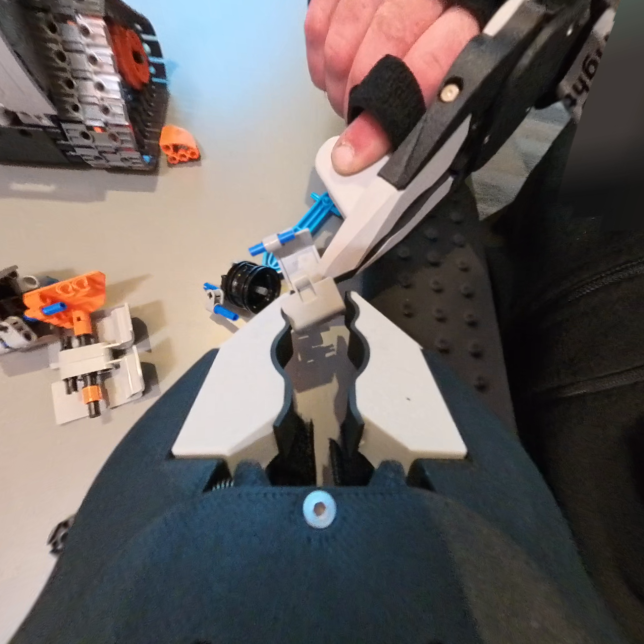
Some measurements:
Input: Any idea how far the large partly built model at (80, 83) is from the surface at (380, 124) (centimetres)? Round it.
Output: 18
Input: How distant is the orange connector at (179, 144) from the small orange-and-grey sub-assembly at (87, 341) (centimetres)? Round it.
Output: 16
Input: the depth at the large partly built model at (80, 83) (centimetres)? Round it.
Output: 16
